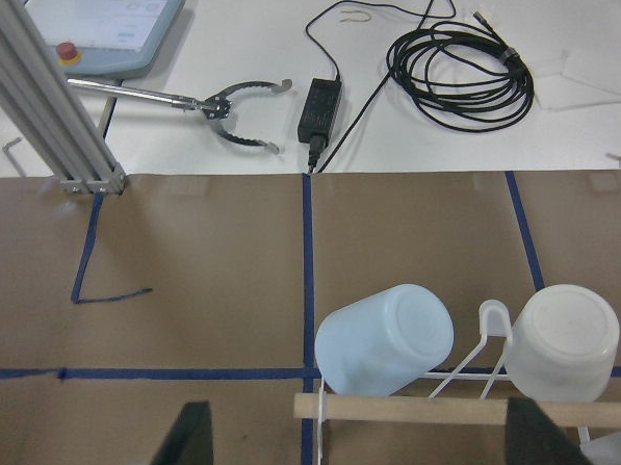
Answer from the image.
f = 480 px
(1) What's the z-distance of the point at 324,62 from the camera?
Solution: 0.784 metres
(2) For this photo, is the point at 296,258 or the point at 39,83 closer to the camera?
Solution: The point at 39,83
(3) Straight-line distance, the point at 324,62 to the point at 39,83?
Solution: 0.464 metres
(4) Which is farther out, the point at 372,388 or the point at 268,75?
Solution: The point at 268,75
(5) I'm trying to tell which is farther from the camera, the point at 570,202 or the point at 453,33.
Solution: The point at 453,33
